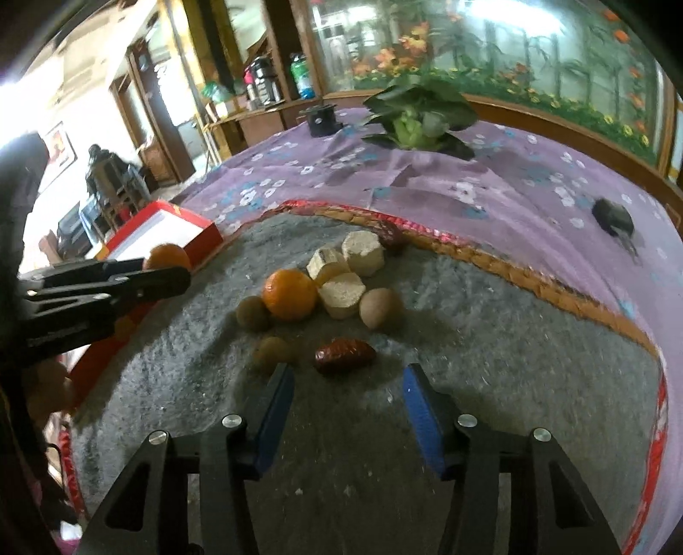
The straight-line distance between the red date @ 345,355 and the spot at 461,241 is 4.7 inches.
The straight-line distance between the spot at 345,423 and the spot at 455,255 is 5.1 inches.
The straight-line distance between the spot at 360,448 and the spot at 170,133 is 158.9 inches.
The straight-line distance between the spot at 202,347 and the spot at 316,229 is 5.2 inches.
